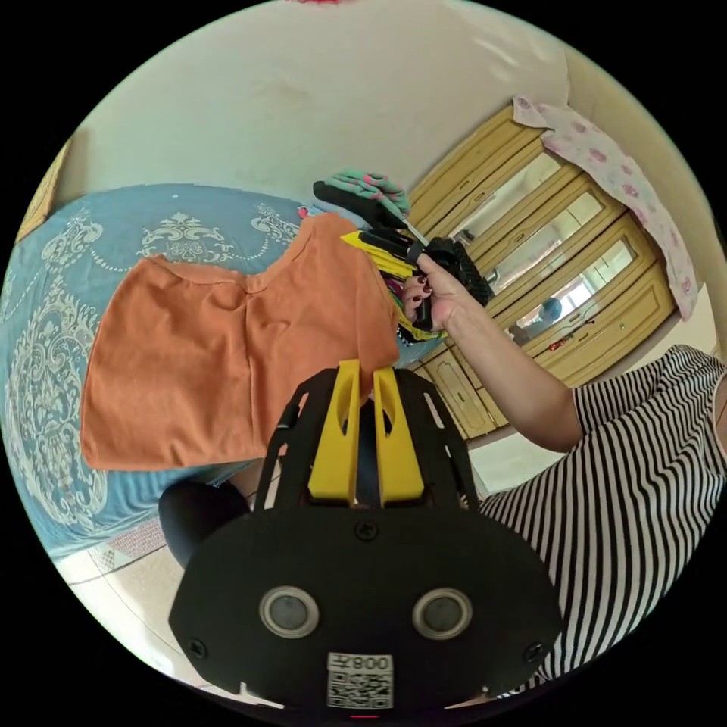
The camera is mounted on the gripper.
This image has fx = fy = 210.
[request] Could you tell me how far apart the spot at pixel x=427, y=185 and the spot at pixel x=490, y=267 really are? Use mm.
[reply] 877 mm
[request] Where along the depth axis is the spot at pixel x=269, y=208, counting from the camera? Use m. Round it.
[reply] 0.82 m
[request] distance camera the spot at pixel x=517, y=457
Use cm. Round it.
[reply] 176 cm
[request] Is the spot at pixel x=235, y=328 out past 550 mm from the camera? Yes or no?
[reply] No
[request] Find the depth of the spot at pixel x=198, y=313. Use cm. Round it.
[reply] 36 cm
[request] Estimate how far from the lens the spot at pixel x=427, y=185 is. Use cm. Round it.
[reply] 135 cm
